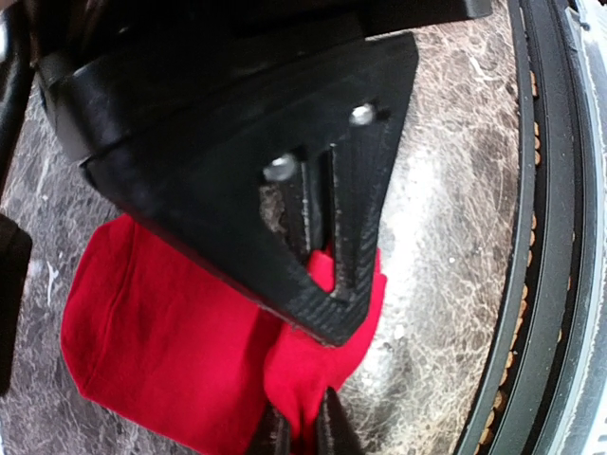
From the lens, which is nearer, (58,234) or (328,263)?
(328,263)

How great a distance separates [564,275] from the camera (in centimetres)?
11.4

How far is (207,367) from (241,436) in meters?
0.028

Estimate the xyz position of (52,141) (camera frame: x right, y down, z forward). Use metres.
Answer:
(-0.114, -0.041, 0.120)

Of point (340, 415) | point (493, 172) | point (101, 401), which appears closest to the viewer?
point (340, 415)

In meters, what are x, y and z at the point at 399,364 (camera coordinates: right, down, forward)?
(0.038, 0.049, 0.107)

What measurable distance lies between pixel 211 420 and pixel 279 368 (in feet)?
0.139

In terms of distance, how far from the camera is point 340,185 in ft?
0.219

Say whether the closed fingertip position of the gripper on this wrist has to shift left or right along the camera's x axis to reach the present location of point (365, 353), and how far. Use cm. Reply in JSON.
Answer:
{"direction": "right", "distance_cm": 2.0}

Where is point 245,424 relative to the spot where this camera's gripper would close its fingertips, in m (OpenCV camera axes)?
(-0.019, 0.015, 0.007)

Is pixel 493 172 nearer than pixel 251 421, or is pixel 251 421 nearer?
pixel 251 421

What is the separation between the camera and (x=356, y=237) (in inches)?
2.90

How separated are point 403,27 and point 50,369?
16.2 cm

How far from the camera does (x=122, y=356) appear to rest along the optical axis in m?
0.101

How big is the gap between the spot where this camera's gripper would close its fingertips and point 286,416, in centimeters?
2.0

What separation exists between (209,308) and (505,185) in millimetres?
130

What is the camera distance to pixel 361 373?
0.106 m

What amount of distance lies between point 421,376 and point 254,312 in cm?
6.6

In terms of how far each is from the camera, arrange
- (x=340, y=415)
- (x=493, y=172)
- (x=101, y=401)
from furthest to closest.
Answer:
(x=493, y=172) → (x=101, y=401) → (x=340, y=415)

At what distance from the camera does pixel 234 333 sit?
0.103m

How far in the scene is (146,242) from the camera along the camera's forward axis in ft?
0.358

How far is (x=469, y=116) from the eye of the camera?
12.6 cm

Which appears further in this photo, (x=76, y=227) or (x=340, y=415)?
(x=76, y=227)

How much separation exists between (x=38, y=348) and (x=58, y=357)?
0.48 inches

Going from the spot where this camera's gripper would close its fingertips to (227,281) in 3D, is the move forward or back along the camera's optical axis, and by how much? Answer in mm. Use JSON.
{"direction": "back", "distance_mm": 37}

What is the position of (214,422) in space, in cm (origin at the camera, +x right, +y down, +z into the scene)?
(-2.8, 6.7, 9.7)

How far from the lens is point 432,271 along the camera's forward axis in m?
0.114
